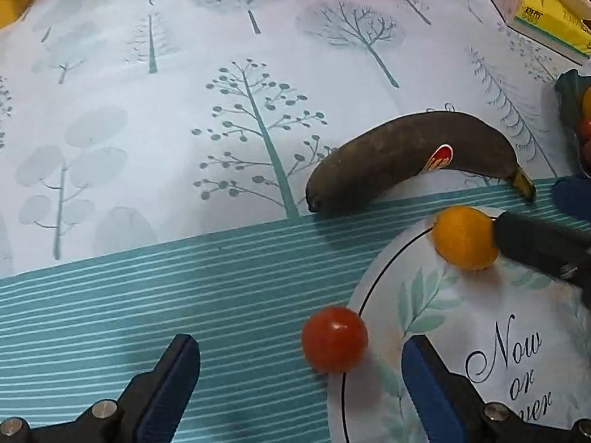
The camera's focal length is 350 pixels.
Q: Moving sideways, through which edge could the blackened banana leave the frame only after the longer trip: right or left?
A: left
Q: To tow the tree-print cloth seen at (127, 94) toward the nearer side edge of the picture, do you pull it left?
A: yes
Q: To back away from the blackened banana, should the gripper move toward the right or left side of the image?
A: left
